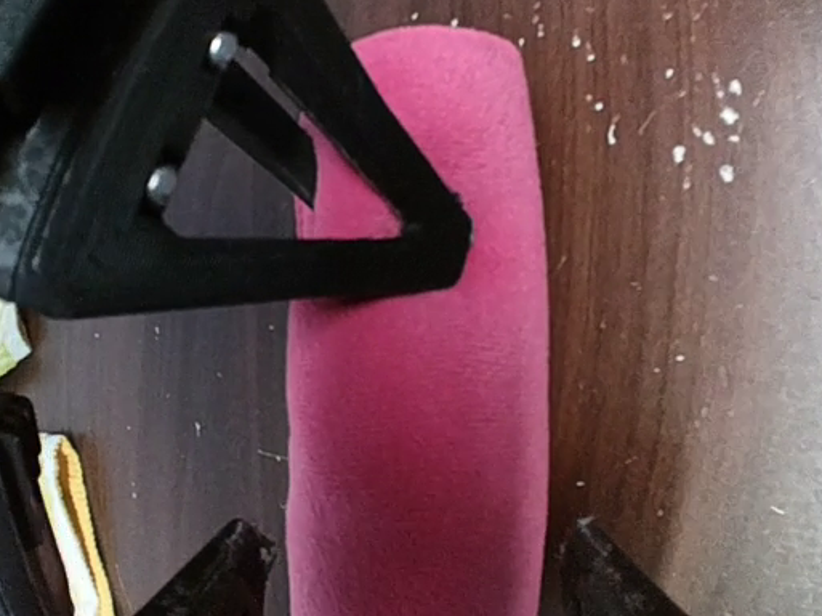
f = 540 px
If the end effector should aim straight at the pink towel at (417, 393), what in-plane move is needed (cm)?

Right by 0.1 cm, then up by 2.1 cm.

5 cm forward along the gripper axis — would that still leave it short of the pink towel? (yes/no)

No.

